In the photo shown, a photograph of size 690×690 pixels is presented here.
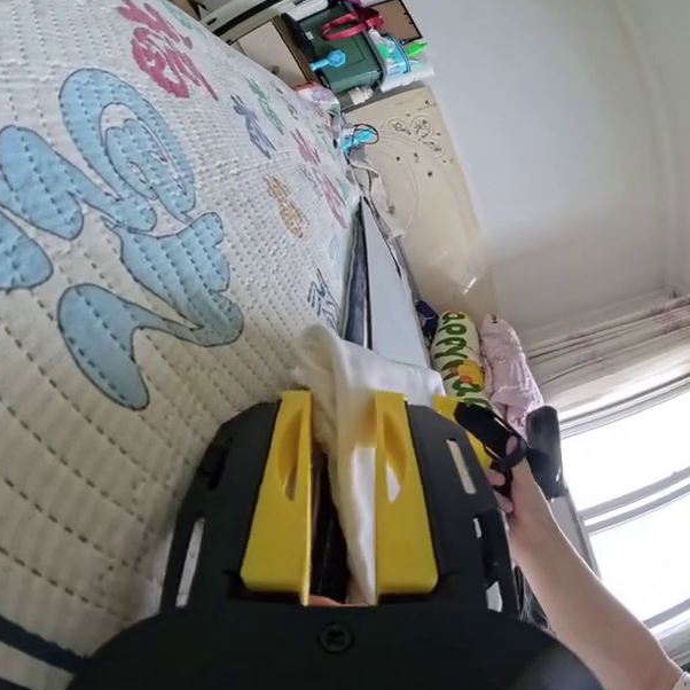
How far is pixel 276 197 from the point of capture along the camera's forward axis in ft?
0.999

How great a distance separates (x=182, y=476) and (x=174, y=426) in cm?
2.0

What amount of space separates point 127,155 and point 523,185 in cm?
262.2

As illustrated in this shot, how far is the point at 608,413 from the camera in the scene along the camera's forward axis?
1.984 metres

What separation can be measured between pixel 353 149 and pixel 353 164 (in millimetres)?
130

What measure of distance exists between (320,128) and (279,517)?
1273 mm

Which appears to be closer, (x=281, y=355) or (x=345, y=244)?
(x=281, y=355)

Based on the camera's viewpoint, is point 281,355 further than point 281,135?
No

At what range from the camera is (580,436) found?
203.3 cm

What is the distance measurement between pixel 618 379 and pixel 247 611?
2.702 m

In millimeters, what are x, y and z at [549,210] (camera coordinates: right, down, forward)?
(1572, -1086, 2111)

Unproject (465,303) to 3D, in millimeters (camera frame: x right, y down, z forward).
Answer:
(985, -356, 2527)

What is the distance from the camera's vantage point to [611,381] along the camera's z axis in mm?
1857

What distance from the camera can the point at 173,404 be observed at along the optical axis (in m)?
0.117

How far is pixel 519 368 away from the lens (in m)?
1.705

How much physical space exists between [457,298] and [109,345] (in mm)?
2629

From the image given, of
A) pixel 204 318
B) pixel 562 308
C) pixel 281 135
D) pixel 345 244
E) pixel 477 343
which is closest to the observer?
pixel 204 318

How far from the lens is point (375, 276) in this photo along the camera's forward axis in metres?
0.680

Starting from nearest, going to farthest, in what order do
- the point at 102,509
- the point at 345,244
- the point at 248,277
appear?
the point at 102,509, the point at 248,277, the point at 345,244

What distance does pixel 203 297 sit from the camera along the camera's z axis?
0.163 m

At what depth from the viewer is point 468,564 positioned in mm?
57

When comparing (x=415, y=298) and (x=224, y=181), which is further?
(x=415, y=298)

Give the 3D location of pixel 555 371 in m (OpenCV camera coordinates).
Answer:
(1.613, 0.167, 2.157)
